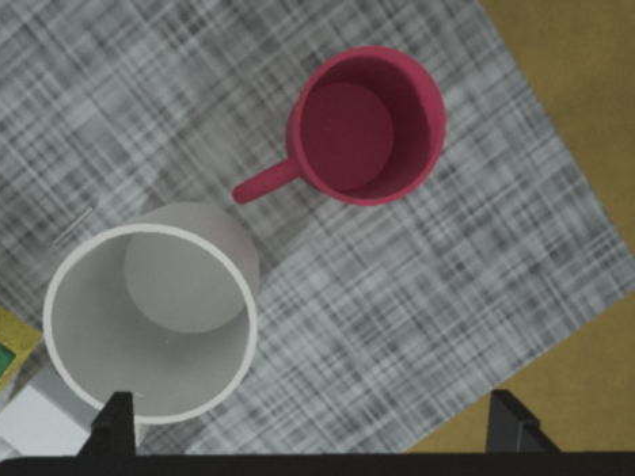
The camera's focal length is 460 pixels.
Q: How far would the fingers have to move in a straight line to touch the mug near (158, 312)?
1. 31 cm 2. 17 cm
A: 2
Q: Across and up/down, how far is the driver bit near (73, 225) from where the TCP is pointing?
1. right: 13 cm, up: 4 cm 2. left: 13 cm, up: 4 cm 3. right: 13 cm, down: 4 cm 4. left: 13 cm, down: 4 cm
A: 2
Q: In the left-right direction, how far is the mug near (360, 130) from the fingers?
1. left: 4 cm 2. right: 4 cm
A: 2
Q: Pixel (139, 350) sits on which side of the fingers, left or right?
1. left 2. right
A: 1
